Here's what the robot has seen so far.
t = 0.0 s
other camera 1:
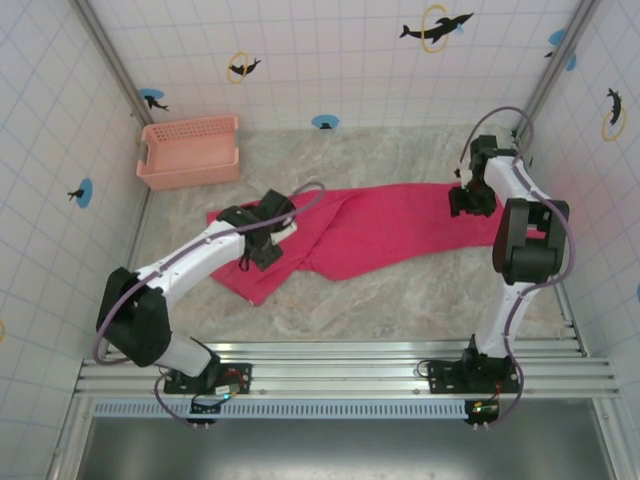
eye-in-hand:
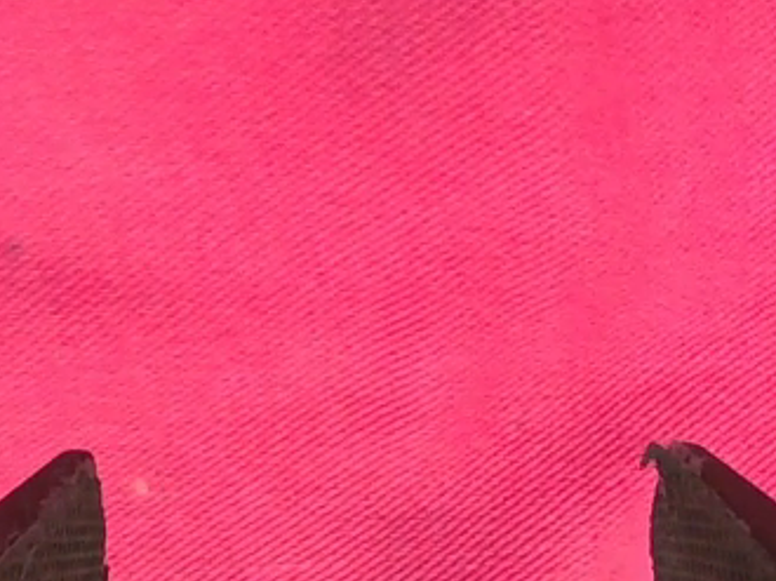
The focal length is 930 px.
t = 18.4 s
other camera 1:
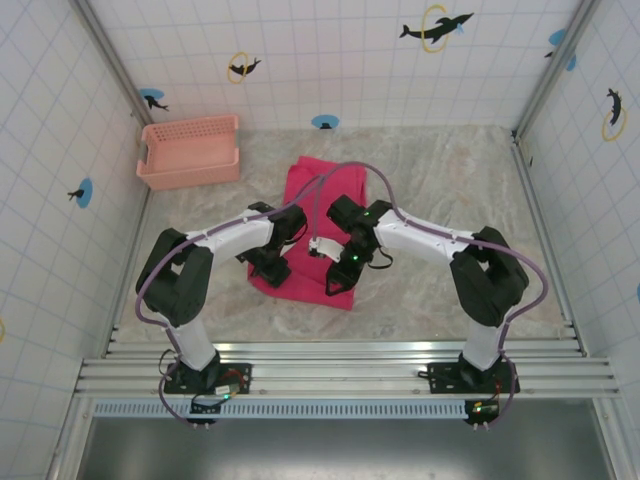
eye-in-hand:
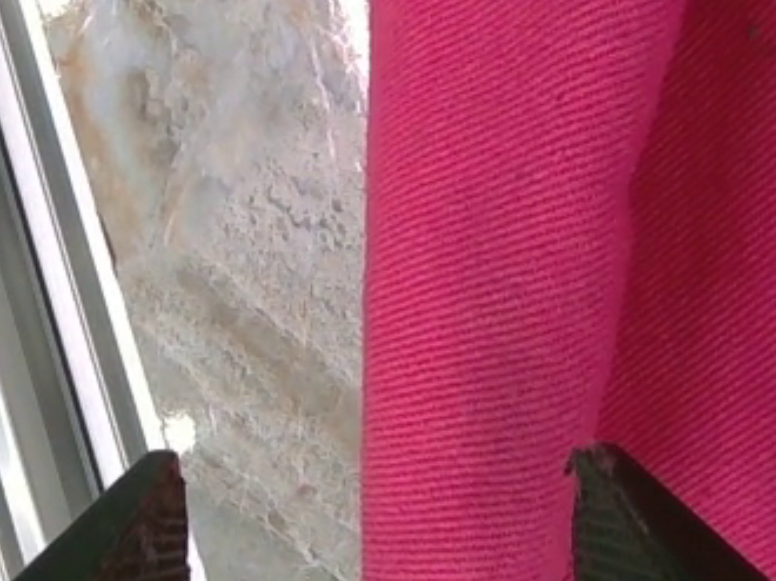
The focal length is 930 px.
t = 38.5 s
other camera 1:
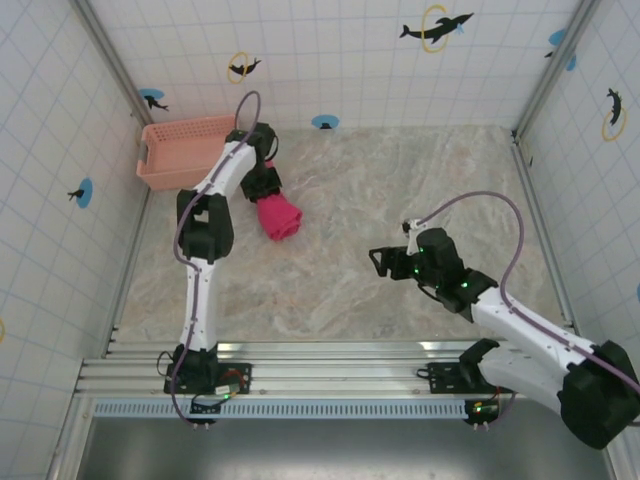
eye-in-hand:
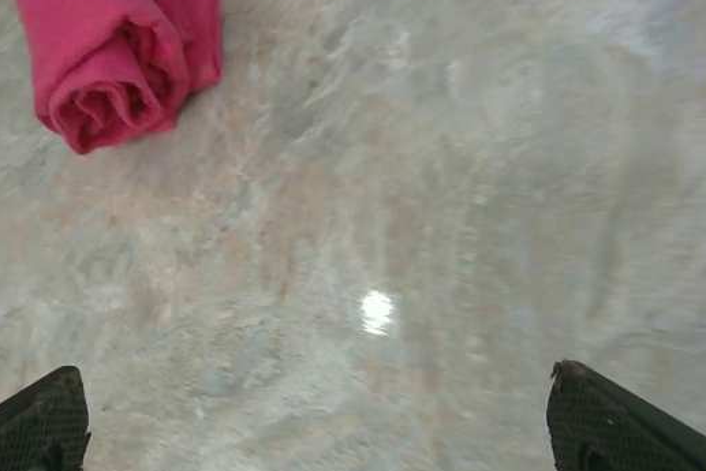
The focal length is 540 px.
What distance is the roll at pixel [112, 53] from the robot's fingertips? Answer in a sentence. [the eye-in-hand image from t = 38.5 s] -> That's about 253 mm.
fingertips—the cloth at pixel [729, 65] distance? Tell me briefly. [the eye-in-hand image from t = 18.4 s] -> 83 mm in a straight line.
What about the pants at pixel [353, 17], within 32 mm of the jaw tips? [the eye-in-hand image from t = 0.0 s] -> No
